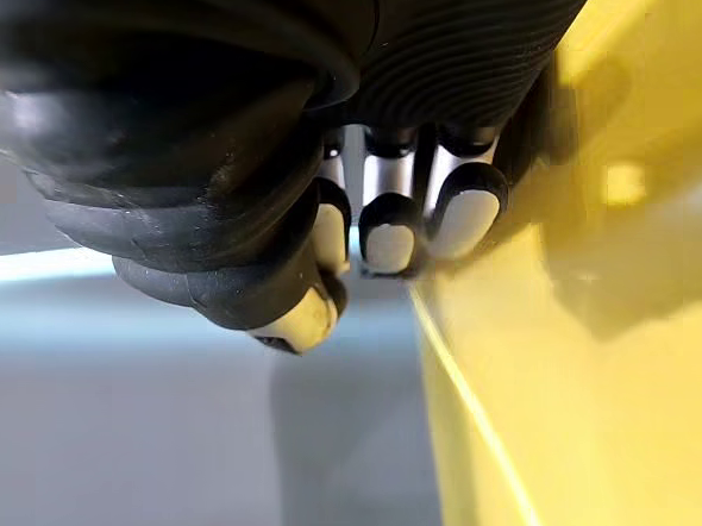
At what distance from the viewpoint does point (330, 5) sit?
48mm

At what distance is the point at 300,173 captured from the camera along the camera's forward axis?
0.063m

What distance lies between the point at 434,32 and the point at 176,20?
46mm

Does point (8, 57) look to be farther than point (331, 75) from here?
No

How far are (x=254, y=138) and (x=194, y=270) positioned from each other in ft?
0.102

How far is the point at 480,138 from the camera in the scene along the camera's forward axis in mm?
100

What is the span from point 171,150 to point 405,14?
4.3cm

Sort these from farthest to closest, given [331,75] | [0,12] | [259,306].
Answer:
[259,306] > [331,75] > [0,12]

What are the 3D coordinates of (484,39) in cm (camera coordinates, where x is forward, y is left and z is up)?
(6.9, -2.4, 4.1)

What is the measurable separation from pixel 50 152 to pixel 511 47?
0.253 feet

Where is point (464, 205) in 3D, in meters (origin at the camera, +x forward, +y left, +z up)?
(0.108, -0.033, 0.017)

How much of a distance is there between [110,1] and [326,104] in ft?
0.127

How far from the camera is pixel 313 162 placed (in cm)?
6.6

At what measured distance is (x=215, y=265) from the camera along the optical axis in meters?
0.068

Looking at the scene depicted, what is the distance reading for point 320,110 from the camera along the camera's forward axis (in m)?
0.075

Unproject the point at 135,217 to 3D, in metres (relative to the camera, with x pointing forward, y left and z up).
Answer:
(0.055, 0.034, 0.007)

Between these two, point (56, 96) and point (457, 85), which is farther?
point (457, 85)

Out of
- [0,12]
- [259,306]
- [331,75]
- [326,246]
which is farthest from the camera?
[326,246]

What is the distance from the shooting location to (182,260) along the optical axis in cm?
6.4

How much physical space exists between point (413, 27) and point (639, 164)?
0.441 ft

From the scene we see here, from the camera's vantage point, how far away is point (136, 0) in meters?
0.031

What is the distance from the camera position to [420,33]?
0.210 feet
